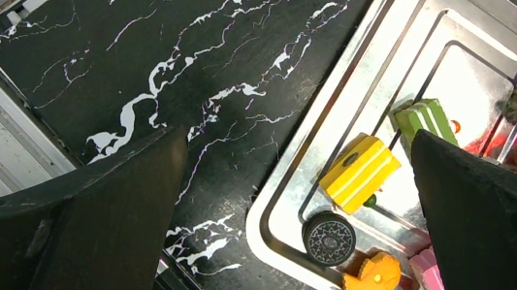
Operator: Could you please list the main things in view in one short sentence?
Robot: The view shows a metal tray holding a yellow block, a green block, a dark round cookie-like item, and orange and pink objects, on a black marble-patterned surface between dark gripper fingers.
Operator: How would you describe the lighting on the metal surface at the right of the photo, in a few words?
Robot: Bright, with some glare.
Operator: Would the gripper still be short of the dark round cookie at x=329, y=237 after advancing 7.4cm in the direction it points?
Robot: no
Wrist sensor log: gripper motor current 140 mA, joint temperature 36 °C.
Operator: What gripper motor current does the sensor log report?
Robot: The reported gripper motor current is 140 mA.
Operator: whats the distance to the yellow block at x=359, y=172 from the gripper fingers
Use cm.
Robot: I estimate 18.6cm.
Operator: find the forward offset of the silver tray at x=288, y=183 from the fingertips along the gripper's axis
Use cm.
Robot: 7.2cm more.
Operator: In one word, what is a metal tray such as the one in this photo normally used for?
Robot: Holding
